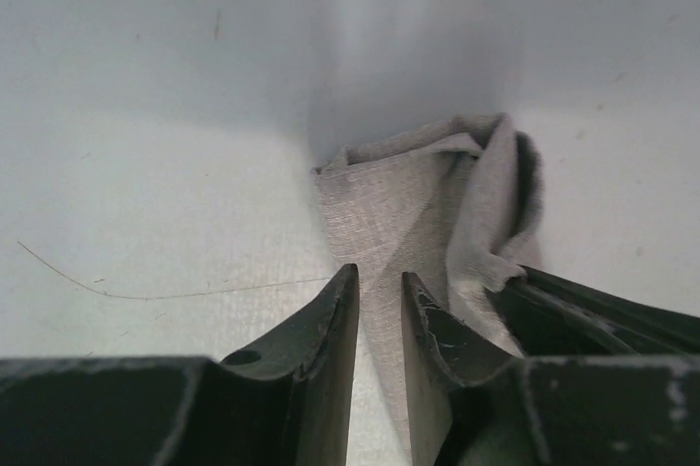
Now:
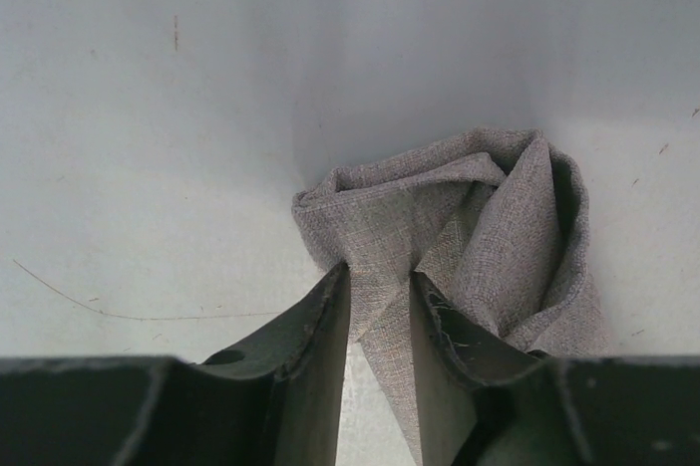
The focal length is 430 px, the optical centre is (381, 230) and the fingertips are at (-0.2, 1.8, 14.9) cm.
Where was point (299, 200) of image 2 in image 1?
[318, 172]
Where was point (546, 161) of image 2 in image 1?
[513, 134]
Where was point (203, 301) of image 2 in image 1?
[211, 276]
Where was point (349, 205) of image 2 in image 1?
[367, 171]
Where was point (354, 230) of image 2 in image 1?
[369, 193]
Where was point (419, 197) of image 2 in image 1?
[417, 166]
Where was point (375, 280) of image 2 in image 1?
[379, 238]
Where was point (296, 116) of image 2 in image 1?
[312, 100]
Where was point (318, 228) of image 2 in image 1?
[335, 192]
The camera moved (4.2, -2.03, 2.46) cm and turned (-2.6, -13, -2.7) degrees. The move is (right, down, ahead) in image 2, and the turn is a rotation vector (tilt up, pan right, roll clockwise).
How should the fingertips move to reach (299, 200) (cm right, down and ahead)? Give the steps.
Same point in image 1: (318, 172)
Lens distortion: small
With the camera's turn undone = (318, 172) rotated by (2.6, 13, 2.7) degrees = (419, 152)
Parallax in x = 419 − 299 = 120 px
Pixels from centre = 419 − 381 = 38 px
Depth = (focal length × move right − pixels from centre × move ahead) ÷ parallax = (430 × 4.2 − 38 × 2.46) ÷ 120 = (1806 − 93.48) ÷ 120 = 1712.52 ÷ 120 = 14.3 cm
Right of the camera = (x − centre x) × depth ÷ focal length = (299 − 381) × 14.3 ÷ 430 = -2.7 cm
Down from the camera = (y − centre y) × depth ÷ focal length = (200 − 230) × 14.3 ÷ 430 = -1.0 cm
From the fingertips = (right, down, depth) − fingertips = (-2.7, -1.0, 14.3) − (-0.2, 1.8, 14.9) = (-2.5, -2.8, -0.6) cm
Would the fingertips close on that exact spot? no
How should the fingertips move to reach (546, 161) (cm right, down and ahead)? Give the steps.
Same point in image 1: (513, 134)
Lens distortion: small
With the camera's turn undone = (513, 134) rotated by (2.6, 13, 2.7) degrees = (638, 111)
Parallax in x = 638 − 546 = 92 px
Pixels from centre = 638 − 381 = 257 px
Depth = (focal length × move right − pixels from centre × move ahead) ÷ parallax = (430 × 4.2 − 257 × 2.46) ÷ 92 = (1806 − 632.22) ÷ 92 = 1173.78 ÷ 92 = 12.8 cm
Right of the camera = (x − centre x) × depth ÷ focal length = (546 − 381) × 12.8 ÷ 430 = 4.9 cm
Down from the camera = (y − centre y) × depth ÷ focal length = (161 − 230) × 12.8 ÷ 430 = -2.1 cm
From the fingertips = (right, down, depth) − fingertips = (4.9, -2.1, 12.8) − (-0.2, 1.8, 14.9) = (5.1, -3.9, -2.1) cm
Would the fingertips close on that exact spot? no
